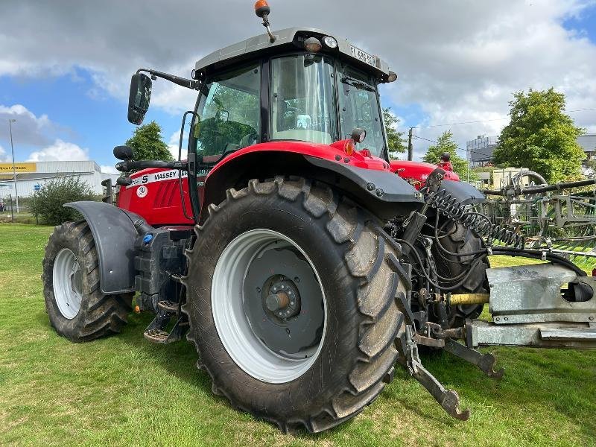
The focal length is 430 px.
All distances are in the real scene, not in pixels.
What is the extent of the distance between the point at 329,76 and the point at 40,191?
95.2 ft

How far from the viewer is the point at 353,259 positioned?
7.89 ft

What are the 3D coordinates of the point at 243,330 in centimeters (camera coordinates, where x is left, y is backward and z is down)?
(40, -315, 79)

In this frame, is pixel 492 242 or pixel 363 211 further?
pixel 492 242

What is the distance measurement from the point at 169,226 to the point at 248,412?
2379 mm

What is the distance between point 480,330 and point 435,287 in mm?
505

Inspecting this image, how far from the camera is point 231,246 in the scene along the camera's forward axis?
9.83ft

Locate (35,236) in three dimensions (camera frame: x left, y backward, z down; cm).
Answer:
(1108, -1798, 55)

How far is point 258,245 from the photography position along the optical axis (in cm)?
308

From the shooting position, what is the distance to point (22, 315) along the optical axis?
5438mm

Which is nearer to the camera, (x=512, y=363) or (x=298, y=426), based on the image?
(x=298, y=426)

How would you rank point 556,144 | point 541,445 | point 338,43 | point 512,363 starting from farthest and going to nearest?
point 556,144
point 512,363
point 338,43
point 541,445

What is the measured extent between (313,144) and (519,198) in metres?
5.71

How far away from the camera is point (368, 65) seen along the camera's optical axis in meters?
3.64

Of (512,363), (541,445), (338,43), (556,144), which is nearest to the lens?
(541,445)

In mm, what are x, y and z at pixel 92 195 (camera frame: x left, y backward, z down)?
(12943, -26875, -1762)

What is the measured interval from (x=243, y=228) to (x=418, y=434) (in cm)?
171

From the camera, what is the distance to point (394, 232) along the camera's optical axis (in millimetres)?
3369

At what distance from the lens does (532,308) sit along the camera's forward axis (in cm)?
271

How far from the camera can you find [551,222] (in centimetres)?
555

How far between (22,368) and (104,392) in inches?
40.6

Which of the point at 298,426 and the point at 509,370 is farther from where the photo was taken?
the point at 509,370

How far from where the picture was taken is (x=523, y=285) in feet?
8.98
